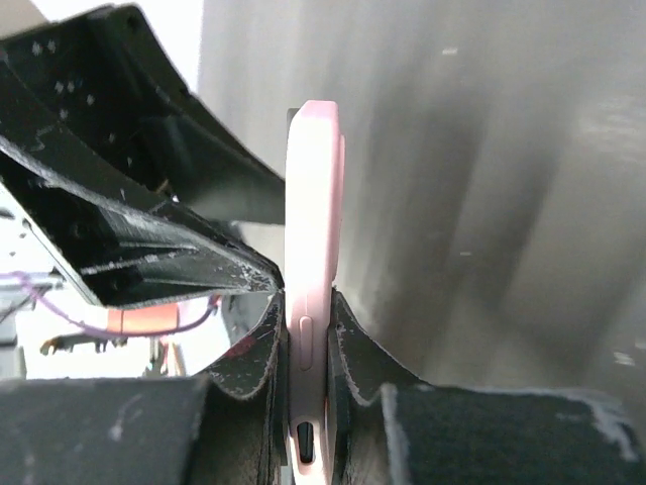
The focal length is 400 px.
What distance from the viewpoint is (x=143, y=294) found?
0.171 metres

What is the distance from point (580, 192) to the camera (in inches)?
4.01

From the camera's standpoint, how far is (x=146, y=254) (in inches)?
6.13

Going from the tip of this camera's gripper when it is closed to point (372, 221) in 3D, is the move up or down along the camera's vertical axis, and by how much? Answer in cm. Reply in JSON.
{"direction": "up", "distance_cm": 3.2}

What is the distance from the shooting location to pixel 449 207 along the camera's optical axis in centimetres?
14.4

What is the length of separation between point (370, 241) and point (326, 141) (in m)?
0.106

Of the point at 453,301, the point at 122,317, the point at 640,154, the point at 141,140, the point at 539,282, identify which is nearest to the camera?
the point at 640,154

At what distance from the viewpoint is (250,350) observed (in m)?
0.090

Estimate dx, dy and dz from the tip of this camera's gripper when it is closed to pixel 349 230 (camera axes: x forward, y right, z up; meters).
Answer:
(0.060, 0.018, 0.028)

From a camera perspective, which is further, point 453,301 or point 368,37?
point 368,37

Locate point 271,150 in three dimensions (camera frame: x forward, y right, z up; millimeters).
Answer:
(316, -41, 76)

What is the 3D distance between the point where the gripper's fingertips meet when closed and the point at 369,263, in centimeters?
5.1

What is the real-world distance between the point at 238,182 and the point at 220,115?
33.1cm

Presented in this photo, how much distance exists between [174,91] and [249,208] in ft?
0.203

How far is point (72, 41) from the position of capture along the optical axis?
152 mm

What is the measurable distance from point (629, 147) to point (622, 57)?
0.071 ft

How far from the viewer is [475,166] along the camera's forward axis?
133 millimetres

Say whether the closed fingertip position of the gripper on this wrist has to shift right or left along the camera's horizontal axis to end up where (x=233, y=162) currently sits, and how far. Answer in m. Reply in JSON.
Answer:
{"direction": "left", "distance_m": 0.037}

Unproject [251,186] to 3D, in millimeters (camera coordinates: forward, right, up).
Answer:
(186, -33, 28)

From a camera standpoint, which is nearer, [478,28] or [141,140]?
[478,28]

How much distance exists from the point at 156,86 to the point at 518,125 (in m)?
0.142

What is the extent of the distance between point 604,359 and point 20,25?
22.1cm

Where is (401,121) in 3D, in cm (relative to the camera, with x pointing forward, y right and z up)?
(16.8, 3.3, 5.3)

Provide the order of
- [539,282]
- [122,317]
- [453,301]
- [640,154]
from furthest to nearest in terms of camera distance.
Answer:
[122,317] > [453,301] > [539,282] > [640,154]

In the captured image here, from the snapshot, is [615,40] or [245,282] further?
[245,282]

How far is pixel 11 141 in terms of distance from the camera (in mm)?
119

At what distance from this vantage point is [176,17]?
590mm
